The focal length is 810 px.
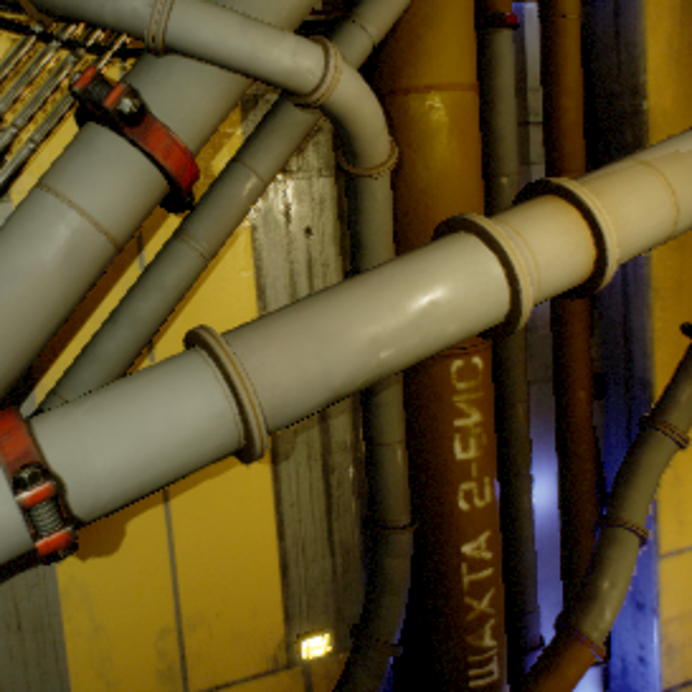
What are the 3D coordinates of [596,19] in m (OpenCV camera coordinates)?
(1.73, -2.35, 6.12)

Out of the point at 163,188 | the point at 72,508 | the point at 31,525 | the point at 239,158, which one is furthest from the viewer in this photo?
the point at 239,158

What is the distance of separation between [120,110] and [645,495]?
4.21 meters

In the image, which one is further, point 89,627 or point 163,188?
point 89,627

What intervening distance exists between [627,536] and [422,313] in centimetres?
269

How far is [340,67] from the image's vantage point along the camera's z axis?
12.3ft

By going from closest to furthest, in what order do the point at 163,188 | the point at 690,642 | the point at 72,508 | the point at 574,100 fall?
1. the point at 72,508
2. the point at 163,188
3. the point at 574,100
4. the point at 690,642

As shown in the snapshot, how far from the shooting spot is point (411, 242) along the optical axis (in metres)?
4.92

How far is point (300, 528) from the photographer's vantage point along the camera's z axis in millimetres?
4951

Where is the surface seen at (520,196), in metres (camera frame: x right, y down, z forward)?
(0.87, -0.79, 4.44)

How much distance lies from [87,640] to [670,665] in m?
4.48

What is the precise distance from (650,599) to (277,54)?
5023 mm

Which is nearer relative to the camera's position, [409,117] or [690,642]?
[409,117]

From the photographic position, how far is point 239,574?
15.7 feet

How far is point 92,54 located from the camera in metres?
3.95

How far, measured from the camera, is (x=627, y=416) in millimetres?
6460

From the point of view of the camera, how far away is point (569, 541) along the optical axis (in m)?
6.19

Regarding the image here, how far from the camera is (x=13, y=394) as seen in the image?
158 inches

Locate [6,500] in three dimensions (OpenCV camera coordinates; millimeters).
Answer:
(-1291, 584, 2909)

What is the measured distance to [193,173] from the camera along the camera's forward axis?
12.0ft

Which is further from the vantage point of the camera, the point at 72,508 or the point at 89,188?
the point at 89,188

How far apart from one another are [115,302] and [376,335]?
1505 millimetres

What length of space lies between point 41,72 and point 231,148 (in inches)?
43.6
